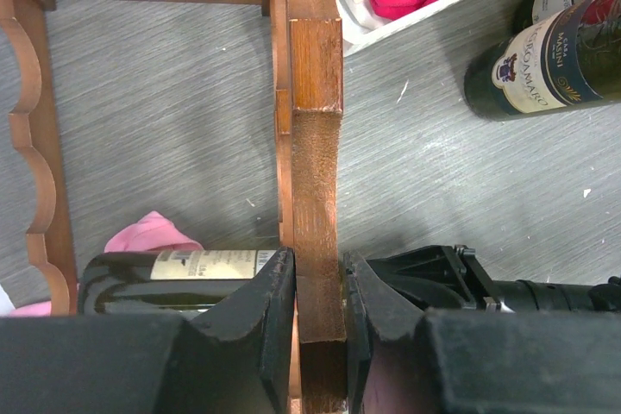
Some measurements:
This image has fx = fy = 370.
1. Measured horizontally, which side edge of the photo is a longer distance from the bottle near column 599, row 56: left or right?
left
2. After swapping the positions of the bottle near column 599, row 56 and the scalloped rail near column 40, row 121 in an editor, which side of the bottle near column 599, row 56 is the scalloped rail near column 40, row 121 on, right or left?
right
3. If rows were numbered upward starting from the bottom edge, which of the bottle near column 599, row 56 or the scalloped rail near column 40, row 121 would be in a higher-numbered row?
the bottle
